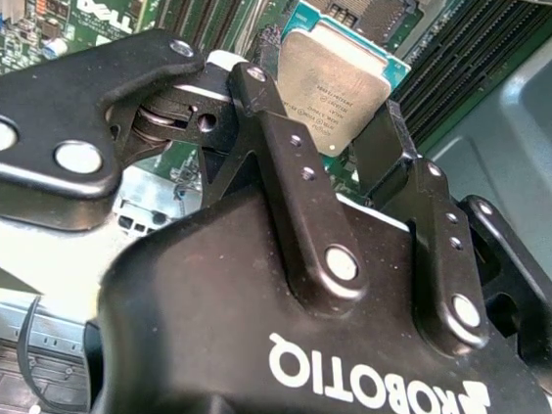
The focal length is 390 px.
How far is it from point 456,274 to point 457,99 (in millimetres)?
160

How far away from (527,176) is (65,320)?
272 millimetres

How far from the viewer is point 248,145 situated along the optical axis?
88 millimetres

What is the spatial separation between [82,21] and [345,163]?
162 mm

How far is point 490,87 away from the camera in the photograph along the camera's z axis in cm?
20.0

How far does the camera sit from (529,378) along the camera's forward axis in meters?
0.074

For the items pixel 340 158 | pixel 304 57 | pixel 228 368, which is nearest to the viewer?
pixel 228 368

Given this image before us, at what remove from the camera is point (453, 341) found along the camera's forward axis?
65 mm

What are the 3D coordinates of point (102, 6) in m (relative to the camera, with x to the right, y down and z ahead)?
(-0.083, -0.096, 0.185)

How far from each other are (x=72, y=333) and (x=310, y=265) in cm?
25.6

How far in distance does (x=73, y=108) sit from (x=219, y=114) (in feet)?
0.137

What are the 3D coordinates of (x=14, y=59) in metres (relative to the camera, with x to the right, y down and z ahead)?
(-0.140, -0.079, 0.208)

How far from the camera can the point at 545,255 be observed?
0.480 ft

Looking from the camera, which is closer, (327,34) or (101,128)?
(101,128)

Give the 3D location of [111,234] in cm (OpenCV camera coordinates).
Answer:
(-2.8, 0.5, 6.5)

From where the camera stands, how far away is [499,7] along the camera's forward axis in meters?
0.171

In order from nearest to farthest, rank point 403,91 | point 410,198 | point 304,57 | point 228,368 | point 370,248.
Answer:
1. point 228,368
2. point 370,248
3. point 410,198
4. point 304,57
5. point 403,91

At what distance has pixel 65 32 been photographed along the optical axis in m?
0.196

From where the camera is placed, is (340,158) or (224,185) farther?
(340,158)

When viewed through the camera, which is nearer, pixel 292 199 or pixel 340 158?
pixel 292 199

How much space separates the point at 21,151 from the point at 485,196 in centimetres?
18.7

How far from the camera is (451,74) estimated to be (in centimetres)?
19.5

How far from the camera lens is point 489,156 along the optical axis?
0.191 meters
